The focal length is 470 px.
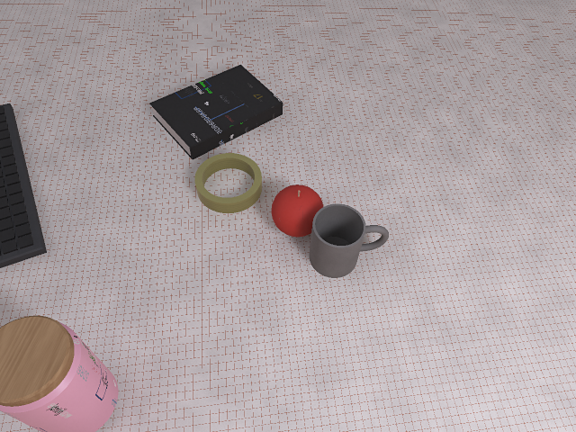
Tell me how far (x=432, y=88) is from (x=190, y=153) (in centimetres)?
46.3

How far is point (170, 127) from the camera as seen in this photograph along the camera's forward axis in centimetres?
75.4

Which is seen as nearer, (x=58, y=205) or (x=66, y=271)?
(x=66, y=271)

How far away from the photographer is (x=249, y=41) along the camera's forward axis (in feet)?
3.037

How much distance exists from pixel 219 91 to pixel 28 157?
306 mm

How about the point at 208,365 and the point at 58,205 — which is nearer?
the point at 208,365

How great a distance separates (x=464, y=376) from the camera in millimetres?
550

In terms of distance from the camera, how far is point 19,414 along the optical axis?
409 mm

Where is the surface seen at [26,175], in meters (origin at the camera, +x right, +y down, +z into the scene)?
(-0.372, -0.057, 0.699)

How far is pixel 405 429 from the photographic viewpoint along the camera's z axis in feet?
1.692

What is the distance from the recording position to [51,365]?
407mm

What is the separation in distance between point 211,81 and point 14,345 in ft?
1.738

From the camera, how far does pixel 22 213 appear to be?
0.656m

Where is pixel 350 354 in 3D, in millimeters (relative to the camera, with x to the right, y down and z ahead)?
(77, 168, 565)

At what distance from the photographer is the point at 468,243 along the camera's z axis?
2.171ft

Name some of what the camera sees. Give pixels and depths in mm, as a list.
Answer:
- book [216, 111]: 768 mm
- jar [45, 376]: 401 mm

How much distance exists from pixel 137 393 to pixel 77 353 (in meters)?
0.132
